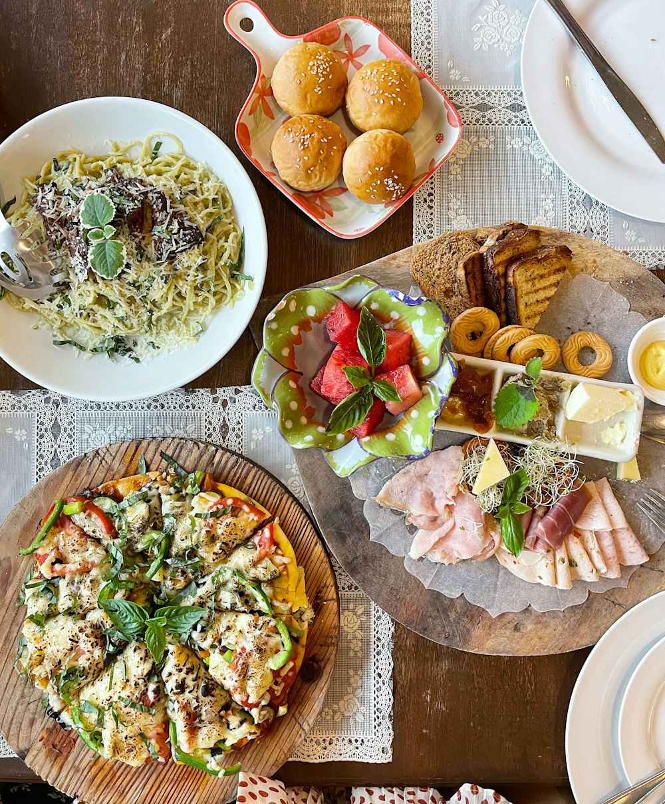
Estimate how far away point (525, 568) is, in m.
0.636
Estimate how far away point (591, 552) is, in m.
0.640
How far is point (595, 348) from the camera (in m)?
0.641
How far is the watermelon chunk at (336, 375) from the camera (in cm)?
58.2
